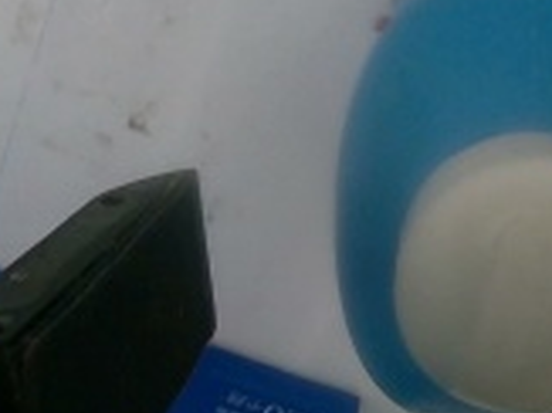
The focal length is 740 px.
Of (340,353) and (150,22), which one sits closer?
(150,22)

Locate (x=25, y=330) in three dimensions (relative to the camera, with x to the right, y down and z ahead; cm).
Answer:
(-2.0, 1.0, 6.9)

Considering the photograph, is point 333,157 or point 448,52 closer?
point 448,52

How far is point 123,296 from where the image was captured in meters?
0.083

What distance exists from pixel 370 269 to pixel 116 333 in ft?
0.113

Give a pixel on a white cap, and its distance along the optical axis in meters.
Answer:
(536, 272), 0.072 meters

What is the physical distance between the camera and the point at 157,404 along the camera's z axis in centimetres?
9.1

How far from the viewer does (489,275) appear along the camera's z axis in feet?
0.244

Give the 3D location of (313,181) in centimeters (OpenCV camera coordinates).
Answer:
(1.5, -1.0, 27.7)

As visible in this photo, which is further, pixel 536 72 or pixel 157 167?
pixel 157 167

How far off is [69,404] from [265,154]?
20.7 cm

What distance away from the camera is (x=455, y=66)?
9.3cm

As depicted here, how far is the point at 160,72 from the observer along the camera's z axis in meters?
0.273

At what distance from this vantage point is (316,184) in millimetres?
278

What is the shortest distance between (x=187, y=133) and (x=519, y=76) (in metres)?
0.201

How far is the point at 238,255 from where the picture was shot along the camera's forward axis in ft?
0.962

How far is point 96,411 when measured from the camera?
7.8 centimetres

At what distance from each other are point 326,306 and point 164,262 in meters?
0.208
